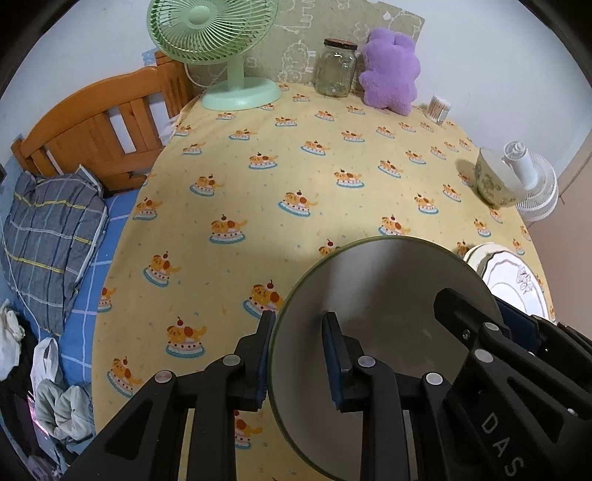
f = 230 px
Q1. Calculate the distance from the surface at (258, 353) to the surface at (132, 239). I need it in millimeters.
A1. Roughly 223 mm.

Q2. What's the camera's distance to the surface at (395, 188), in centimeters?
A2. That's 28.2 cm.

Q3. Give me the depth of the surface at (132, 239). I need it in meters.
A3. About 0.209 m.

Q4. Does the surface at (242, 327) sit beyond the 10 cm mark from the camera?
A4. yes

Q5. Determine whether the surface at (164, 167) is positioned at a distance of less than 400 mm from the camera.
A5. yes

